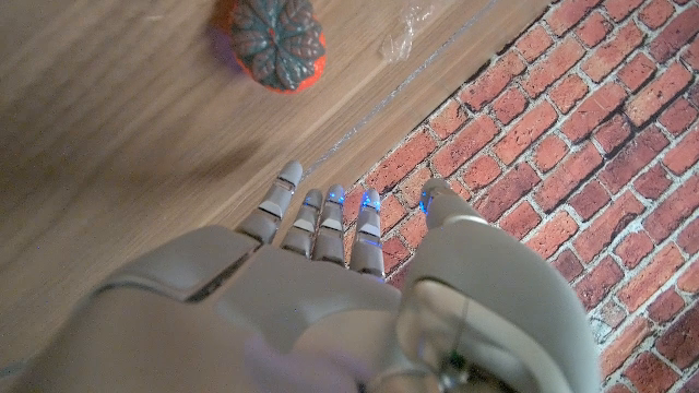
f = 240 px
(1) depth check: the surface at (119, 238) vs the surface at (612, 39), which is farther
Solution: the surface at (612, 39)
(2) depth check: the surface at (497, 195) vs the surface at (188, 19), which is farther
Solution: the surface at (497, 195)
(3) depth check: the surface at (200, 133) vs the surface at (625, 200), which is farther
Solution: the surface at (625, 200)
